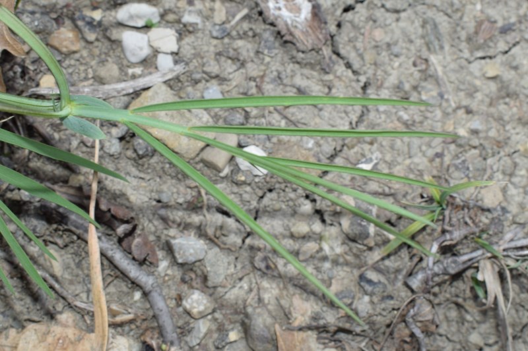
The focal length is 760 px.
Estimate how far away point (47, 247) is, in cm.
19.1
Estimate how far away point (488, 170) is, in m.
0.20
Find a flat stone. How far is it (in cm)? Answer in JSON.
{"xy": [173, 117], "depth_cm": 20.0}
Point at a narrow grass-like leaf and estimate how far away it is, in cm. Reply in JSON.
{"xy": [268, 103], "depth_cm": 15.3}
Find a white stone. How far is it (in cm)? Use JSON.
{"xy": [249, 165], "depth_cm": 20.0}
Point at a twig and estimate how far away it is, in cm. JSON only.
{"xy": [119, 87], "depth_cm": 20.0}
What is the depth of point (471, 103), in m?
0.21
